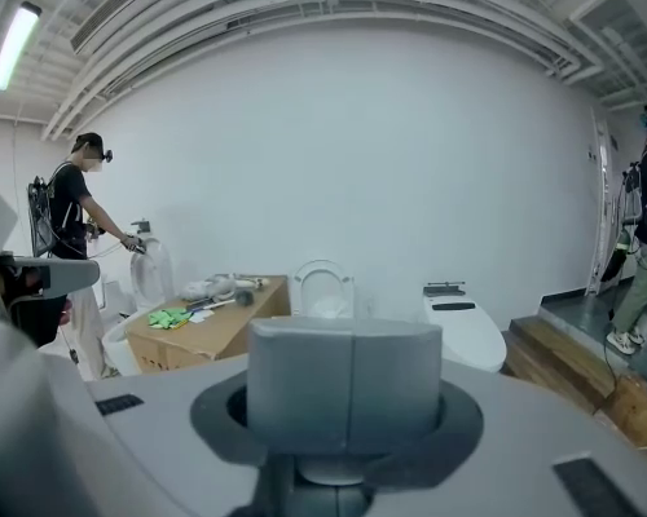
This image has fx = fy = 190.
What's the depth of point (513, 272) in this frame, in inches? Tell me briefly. In camera coordinates, point (513, 272) has a depth of 44.0 in.
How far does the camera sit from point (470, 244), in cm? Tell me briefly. Point (470, 244) lies at roughly 112.6 cm from the camera.
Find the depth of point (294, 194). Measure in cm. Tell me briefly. Seen from the camera, point (294, 194) lies at a depth of 120.8 cm.
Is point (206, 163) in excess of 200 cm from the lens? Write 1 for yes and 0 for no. 0
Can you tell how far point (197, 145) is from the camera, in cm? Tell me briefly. Seen from the camera, point (197, 145) lies at a depth of 121.0 cm.
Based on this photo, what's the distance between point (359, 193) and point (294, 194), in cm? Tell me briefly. The real-world distance between point (359, 193) and point (294, 194) is approximately 41.0 cm.
